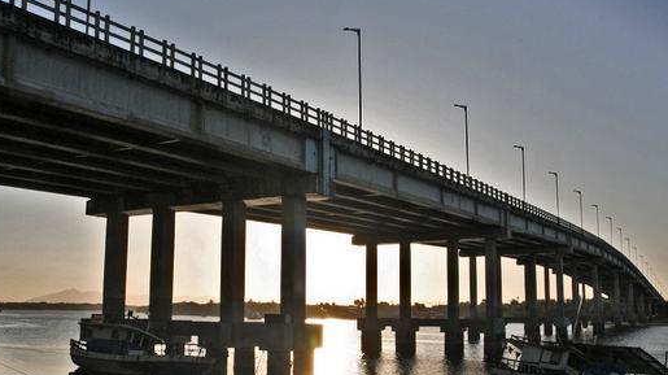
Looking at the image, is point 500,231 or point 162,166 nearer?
point 162,166

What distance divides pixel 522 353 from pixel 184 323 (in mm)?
20336

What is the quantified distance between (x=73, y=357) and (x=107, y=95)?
14.9m

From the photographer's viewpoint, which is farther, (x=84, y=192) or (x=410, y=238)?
(x=410, y=238)

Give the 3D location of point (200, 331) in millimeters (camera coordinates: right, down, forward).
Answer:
(-7738, 8338, 42737)

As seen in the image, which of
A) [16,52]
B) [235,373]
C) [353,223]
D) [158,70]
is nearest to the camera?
[16,52]

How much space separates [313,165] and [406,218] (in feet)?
77.6

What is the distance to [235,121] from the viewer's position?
35.1 metres

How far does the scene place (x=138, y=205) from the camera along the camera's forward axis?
47338mm

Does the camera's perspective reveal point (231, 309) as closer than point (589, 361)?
No

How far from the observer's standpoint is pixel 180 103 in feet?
103

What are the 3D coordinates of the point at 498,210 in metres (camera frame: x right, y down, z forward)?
(15.45, 2.19, 71.50)

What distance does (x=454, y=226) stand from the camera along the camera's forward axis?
236 feet

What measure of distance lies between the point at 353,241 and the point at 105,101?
165 ft

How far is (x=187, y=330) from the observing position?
143 feet

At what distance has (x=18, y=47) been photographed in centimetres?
2361

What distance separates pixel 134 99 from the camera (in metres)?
28.8

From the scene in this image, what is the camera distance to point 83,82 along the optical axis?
26.3 meters

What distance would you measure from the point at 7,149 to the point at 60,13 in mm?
10284

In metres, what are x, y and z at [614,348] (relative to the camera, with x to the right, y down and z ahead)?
(11.55, 6.66, 31.79)

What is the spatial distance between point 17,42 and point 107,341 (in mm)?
16171

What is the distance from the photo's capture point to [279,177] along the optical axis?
138 feet

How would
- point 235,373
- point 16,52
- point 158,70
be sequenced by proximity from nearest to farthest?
point 16,52 → point 158,70 → point 235,373
